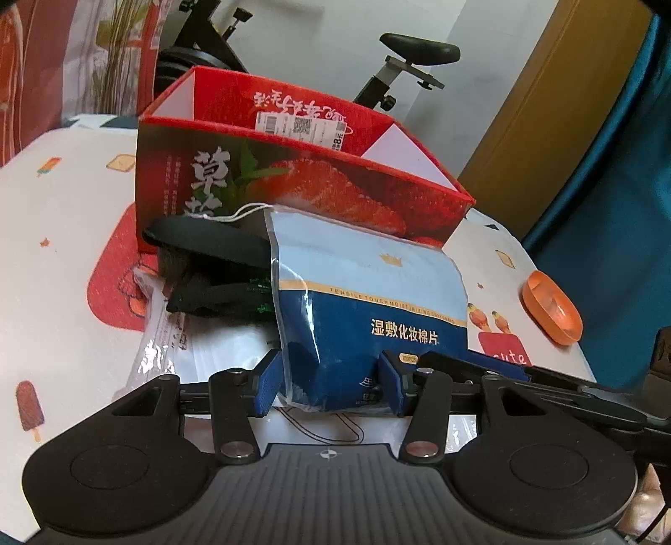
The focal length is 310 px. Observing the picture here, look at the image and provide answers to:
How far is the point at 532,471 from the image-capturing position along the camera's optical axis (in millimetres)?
43

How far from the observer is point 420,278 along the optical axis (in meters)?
0.21

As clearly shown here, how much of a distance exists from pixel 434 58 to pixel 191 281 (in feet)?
2.86

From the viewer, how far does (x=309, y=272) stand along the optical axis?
166 millimetres

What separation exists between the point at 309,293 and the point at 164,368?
3.66 inches

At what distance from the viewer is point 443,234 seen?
302 millimetres

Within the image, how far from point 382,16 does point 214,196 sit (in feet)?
3.65

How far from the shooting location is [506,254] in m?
0.55

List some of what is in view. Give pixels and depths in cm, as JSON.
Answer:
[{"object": "white plastic packet", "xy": [217, 352], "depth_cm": 18.2}, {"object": "orange case", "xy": [552, 307], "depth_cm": 40.6}, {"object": "table", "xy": [62, 259], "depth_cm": 20.0}, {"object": "wooden door", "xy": [565, 97], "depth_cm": 51.2}, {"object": "blue cotton-pad bag", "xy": [368, 302], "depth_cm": 17.6}, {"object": "open red strawberry box", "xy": [292, 184], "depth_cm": 22.8}]

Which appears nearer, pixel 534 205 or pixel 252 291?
pixel 252 291

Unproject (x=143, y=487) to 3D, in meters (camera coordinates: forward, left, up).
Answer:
(0.040, 0.034, -0.038)

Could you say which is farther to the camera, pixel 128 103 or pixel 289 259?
pixel 128 103

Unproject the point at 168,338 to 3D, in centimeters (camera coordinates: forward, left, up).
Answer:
(16.5, 9.4, -3.3)

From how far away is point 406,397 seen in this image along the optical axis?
95mm

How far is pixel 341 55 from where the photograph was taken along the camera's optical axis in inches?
36.38

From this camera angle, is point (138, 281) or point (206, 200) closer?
point (138, 281)

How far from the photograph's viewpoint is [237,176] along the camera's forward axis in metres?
0.21

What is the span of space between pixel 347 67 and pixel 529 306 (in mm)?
1027
